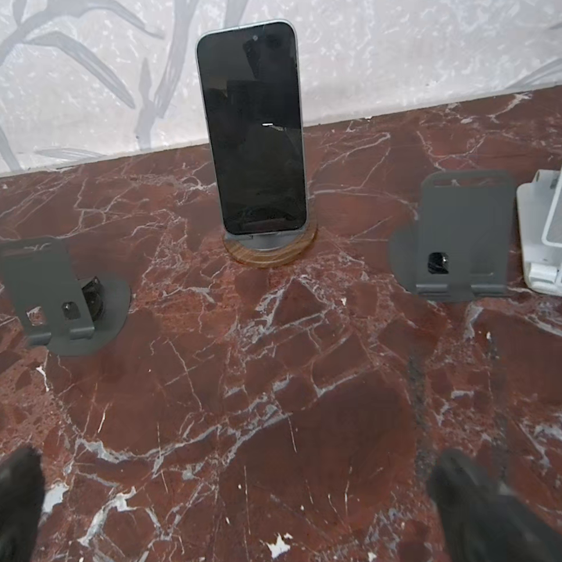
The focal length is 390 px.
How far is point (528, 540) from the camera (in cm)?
6.5
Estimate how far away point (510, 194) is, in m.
0.26
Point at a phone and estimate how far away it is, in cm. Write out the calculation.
Position in the image: (248, 56)
Edges: (209, 132), (301, 124)
Size in pixels = √((301 − 209)² + (132 − 124)²) = 92 px
Real size ≈ 6.9 cm
Distance from the camera = focal length × real size ÷ size in pixels = 390 × 6.9 ÷ 92 = 29.2 cm
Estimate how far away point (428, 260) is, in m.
0.29
